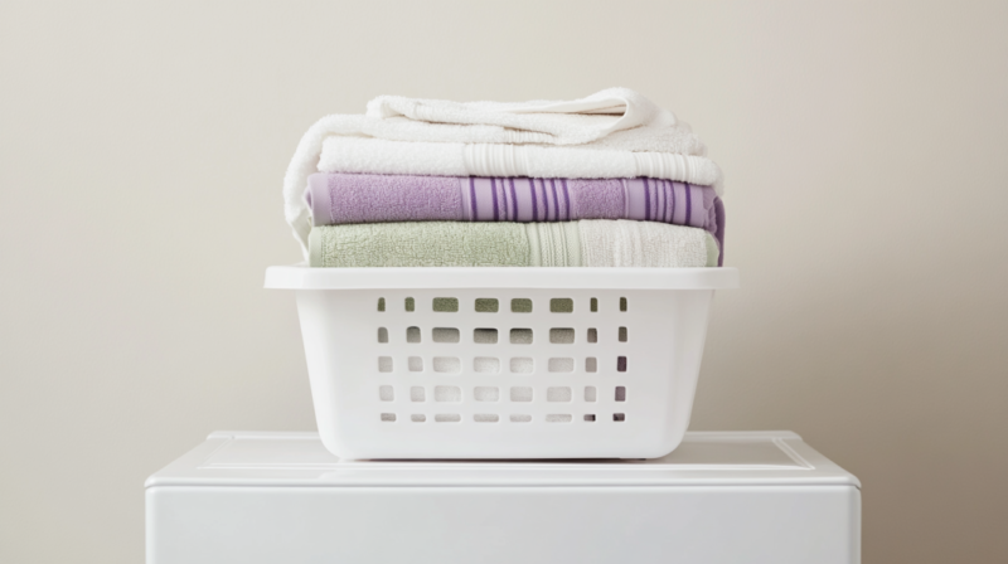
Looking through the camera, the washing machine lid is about 43 inches away.
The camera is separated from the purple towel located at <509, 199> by 43 inches.
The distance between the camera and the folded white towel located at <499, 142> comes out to 44 inches.
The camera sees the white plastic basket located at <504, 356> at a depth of 43 inches.
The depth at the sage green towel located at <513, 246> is 43 inches.
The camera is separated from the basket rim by 42 inches.
